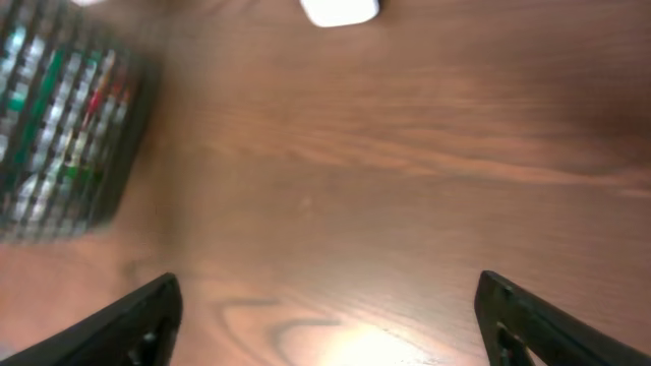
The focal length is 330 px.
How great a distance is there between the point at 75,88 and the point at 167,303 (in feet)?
1.789

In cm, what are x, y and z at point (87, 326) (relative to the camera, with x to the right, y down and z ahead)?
(-4.5, 2.8, 6.3)

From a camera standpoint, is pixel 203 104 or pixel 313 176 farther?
pixel 203 104

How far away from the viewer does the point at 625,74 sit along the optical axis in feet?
0.963

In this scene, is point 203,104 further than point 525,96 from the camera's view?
Yes

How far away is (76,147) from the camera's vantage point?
0.500 metres

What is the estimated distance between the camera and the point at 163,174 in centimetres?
55.7

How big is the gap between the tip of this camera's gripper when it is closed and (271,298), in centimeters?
34.2

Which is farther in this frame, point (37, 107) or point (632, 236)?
point (37, 107)

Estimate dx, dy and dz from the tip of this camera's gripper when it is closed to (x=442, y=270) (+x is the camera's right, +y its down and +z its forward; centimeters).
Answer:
(12.1, 5.4, 23.4)

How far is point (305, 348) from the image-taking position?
37.8 centimetres

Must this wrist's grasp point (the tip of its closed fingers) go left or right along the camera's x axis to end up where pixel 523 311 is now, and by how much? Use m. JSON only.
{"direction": "right", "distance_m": 0.042}

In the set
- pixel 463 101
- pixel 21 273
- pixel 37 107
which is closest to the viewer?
pixel 463 101

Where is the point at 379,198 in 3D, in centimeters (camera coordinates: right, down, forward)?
(6.5, 1.9, 37.4)

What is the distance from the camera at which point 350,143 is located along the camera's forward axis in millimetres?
406

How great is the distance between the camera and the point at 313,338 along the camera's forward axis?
14.78 inches

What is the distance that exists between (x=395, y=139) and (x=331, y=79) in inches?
5.02

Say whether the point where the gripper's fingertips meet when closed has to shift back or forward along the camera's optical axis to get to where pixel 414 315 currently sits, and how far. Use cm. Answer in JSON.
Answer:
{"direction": "forward", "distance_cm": 23.7}

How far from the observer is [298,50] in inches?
18.75

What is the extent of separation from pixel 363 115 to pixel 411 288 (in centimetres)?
20.7

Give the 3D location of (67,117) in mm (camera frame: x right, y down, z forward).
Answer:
(-375, -95, 481)

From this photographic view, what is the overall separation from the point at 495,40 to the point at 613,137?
0.148 metres

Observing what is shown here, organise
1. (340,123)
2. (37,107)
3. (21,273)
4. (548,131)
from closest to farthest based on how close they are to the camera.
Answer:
(548,131)
(340,123)
(37,107)
(21,273)

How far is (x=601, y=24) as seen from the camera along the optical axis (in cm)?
30.9

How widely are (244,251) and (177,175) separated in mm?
194

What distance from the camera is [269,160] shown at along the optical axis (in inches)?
18.08

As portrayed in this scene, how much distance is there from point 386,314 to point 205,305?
10.10 inches
